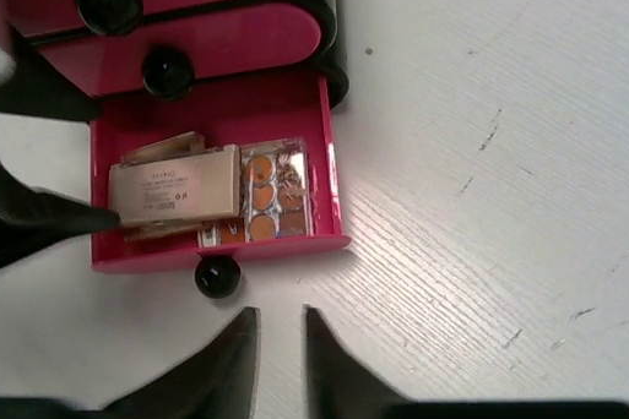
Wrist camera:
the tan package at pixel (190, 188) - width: 4.1 centimeters.
